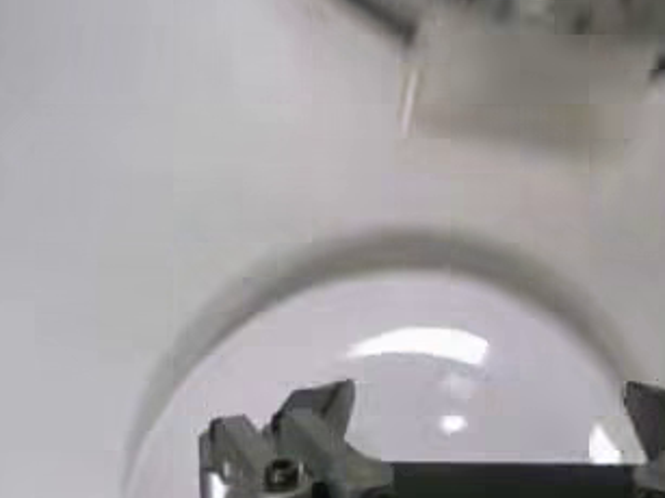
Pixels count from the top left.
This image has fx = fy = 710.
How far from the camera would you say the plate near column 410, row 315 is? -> ~41.5 cm
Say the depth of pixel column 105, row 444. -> ~44.1 cm
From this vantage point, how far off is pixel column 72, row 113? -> ~43.9 cm
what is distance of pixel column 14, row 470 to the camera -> ~44.2 cm
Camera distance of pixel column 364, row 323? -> ~41.7 cm
